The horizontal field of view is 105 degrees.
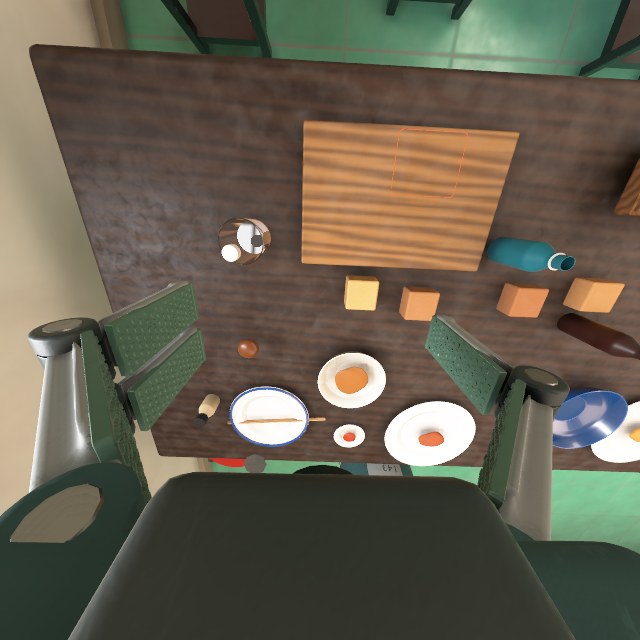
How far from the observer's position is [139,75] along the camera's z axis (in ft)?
1.420

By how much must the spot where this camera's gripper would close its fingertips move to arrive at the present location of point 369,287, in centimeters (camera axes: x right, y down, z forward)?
(11.2, -7.7, 36.2)

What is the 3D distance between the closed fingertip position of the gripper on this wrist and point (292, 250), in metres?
0.417

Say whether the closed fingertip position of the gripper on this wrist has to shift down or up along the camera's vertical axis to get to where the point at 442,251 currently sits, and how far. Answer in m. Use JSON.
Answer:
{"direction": "up", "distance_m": 0.155}

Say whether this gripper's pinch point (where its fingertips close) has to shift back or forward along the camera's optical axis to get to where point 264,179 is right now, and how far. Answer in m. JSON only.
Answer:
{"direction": "forward", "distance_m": 0.322}

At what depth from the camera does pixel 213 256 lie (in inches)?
22.07

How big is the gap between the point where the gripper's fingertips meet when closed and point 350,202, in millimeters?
407

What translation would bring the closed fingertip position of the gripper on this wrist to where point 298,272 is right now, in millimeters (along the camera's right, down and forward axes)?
(-48, -117, 399)

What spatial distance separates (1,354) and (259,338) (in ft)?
2.416

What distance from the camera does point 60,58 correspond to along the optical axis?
16.69 inches

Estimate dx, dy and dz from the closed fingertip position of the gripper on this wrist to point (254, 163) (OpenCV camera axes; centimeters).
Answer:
(-12.8, -31.8, 31.1)

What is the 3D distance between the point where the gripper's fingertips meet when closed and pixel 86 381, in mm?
125

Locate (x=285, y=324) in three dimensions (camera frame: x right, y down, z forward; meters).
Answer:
(-0.089, 0.012, 0.630)

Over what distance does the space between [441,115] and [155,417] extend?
2.054 feet

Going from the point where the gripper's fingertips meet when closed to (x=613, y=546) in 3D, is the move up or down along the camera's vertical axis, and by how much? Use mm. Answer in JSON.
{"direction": "down", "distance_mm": 30}

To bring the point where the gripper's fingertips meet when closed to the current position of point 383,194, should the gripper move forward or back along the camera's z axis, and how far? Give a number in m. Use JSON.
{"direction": "forward", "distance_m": 0.313}

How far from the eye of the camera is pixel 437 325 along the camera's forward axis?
164 mm

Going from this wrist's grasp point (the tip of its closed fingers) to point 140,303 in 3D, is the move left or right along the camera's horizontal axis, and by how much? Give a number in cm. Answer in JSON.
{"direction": "left", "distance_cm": 8.6}

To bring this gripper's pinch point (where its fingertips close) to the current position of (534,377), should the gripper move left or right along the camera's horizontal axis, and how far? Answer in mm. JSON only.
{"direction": "right", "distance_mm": 96}

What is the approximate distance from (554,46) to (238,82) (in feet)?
4.713
